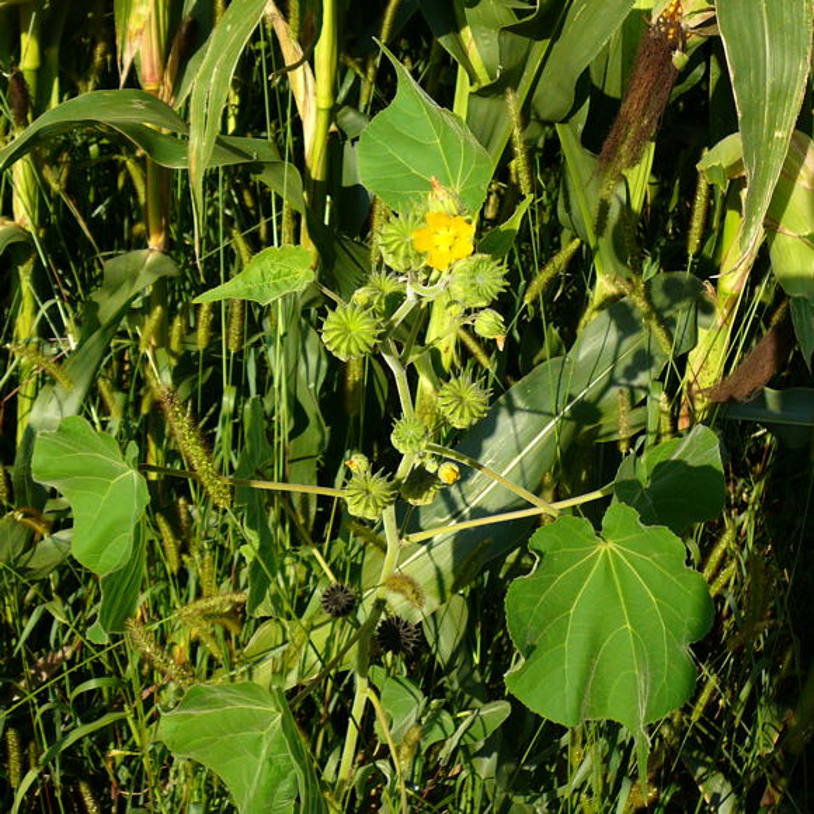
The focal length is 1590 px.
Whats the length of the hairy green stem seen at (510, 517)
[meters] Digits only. 0.088
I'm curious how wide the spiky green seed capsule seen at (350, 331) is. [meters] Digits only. 0.022
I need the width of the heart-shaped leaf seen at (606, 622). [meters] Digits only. 0.087
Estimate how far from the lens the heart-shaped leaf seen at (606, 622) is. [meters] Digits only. 0.634
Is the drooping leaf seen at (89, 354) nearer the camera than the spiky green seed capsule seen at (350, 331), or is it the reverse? spiky green seed capsule
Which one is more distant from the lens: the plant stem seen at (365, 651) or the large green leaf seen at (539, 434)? large green leaf
